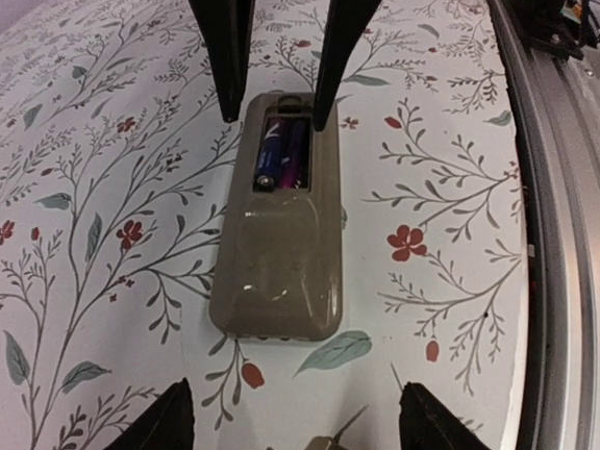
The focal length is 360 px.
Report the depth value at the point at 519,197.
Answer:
The camera is 165 mm from the point at 519,197.
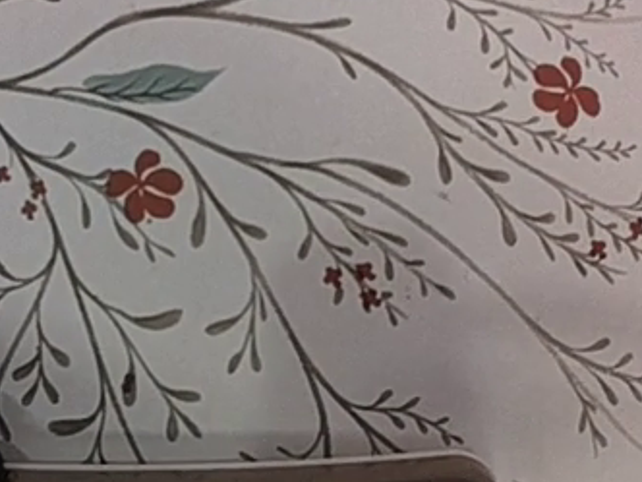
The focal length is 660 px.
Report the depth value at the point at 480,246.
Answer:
The camera is 129 mm from the point at 480,246.
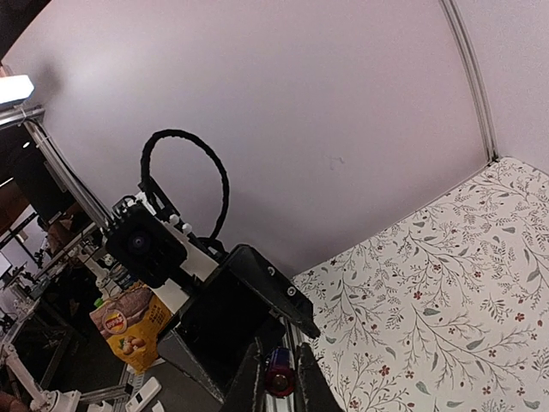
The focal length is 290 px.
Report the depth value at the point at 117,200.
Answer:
The camera is 663 mm from the point at 117,200.
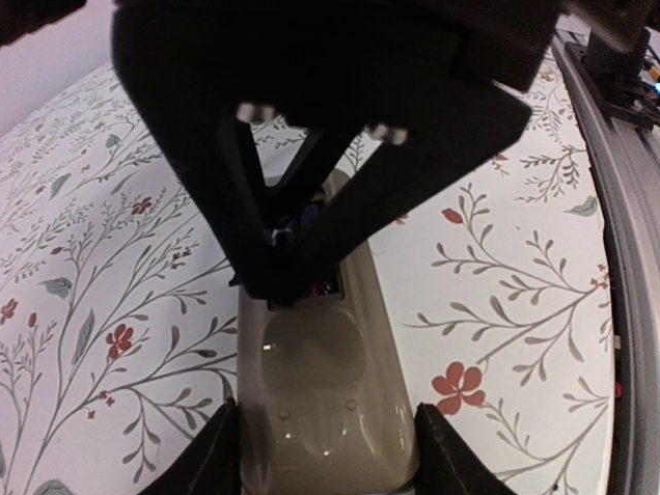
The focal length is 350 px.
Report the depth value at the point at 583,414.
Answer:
The camera is 89 mm from the point at 583,414.
